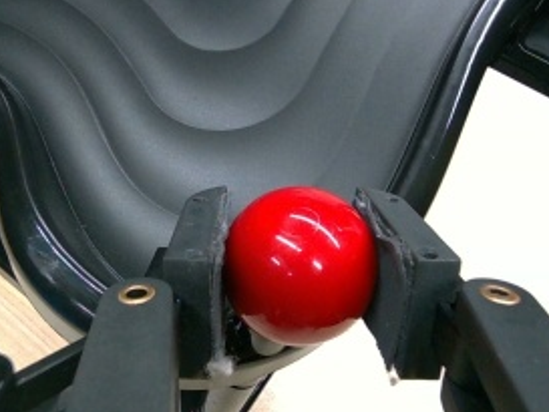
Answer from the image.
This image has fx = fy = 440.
**Question:** Farther one, the point at 15,179 or the point at 332,308?
**Answer:** The point at 15,179.

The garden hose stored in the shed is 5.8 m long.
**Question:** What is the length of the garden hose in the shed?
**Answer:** The garden hose is 5.8 m long.

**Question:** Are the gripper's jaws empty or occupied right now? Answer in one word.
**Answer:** Occupied

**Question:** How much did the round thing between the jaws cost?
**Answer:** Can't tell from the photo.

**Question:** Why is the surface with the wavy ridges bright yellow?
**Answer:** It's dark grey, not yellow.

